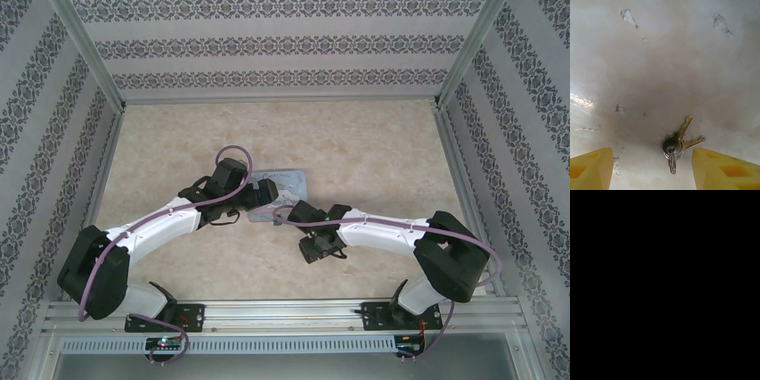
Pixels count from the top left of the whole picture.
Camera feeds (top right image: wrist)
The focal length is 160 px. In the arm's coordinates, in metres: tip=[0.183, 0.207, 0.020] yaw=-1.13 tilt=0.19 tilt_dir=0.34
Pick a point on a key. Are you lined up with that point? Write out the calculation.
Key: at (681, 138)
Going straight down, the gripper lands at: (652, 142)
Error right in the image ≈ 0.020 m
Error up in the image ≈ 0.004 m
Image right, in the arm's axes = (cos(yaw), sin(yaw)) = (cos(-1.13), sin(-1.13)) = (0.427, -0.904)
Image up, in the arm's axes = (-sin(yaw), cos(yaw)) = (0.904, 0.427)
Move = error right * image right + error up * image up = 0.020 * (0.427, -0.904) + 0.004 * (0.904, 0.427) = (0.012, -0.016) m
Target = tip + move = (0.183, 0.207) + (0.012, -0.016) = (0.195, 0.191) m
Length of the move = sqrt(0.012^2 + (-0.016)^2) = 0.02000 m
Lined up (within 0.02 m)? 0.02000 >= 0.02, so no
